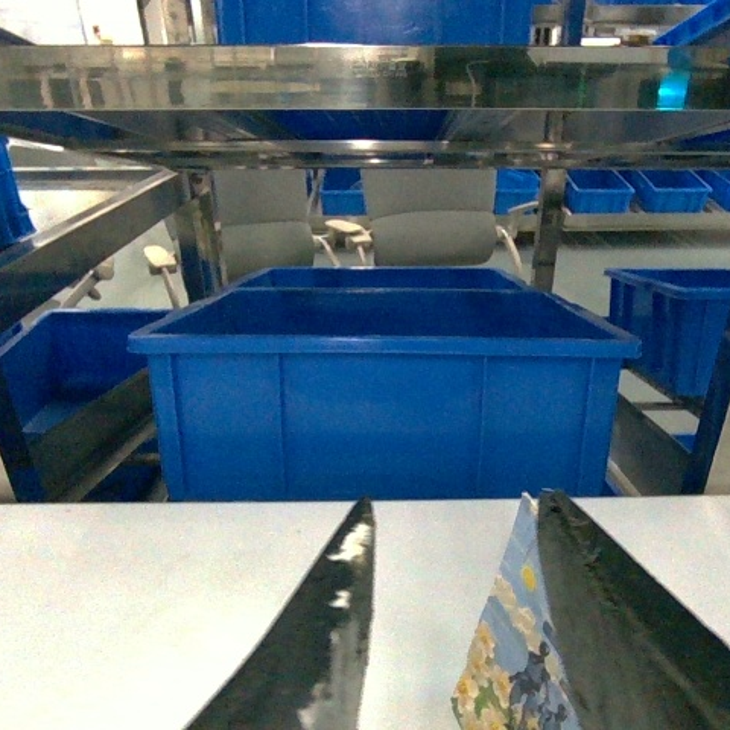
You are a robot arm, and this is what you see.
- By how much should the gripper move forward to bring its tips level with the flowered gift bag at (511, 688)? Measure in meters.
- Something like 0.109 m.
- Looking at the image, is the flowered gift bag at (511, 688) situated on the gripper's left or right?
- I'm going with right.
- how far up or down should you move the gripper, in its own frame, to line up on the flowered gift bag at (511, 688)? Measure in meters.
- Move the gripper 0.219 m down.
